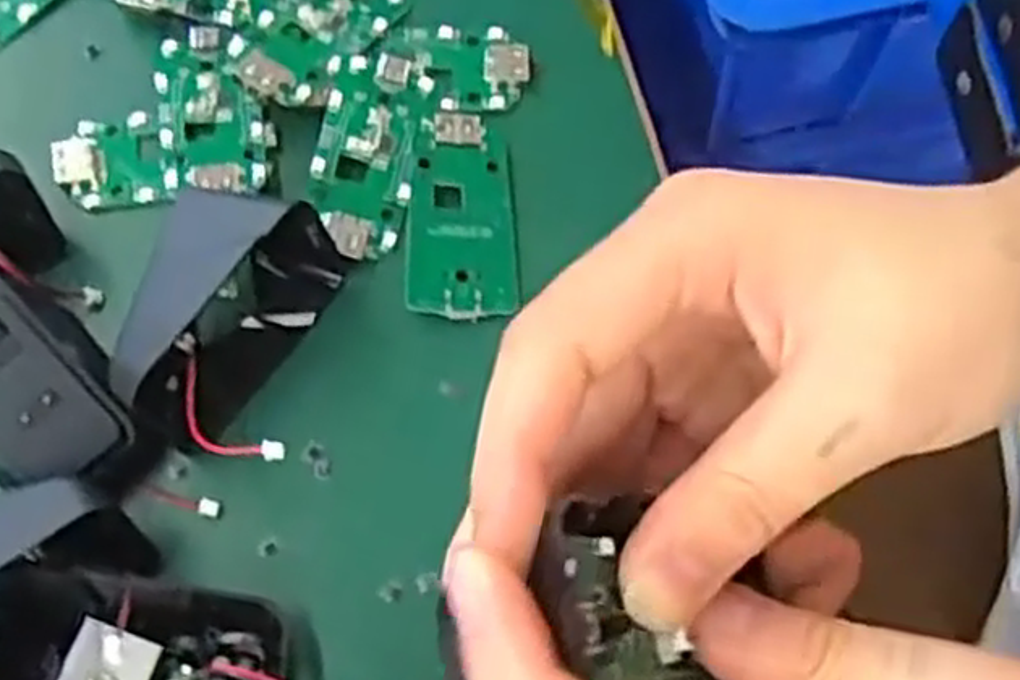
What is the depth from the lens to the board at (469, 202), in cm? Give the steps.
Edge pixels: (460, 111), (459, 323)
Actual span across the view ~ 6.2 cm
Apparent span = sqrt((460 - 459)**2 + (323 - 111)**2) = 212 px
Focal length ~ 1160 px
Depth = focal length * actual span / apparent span = 1160 * 6.2 / 212 = 33.9 cm
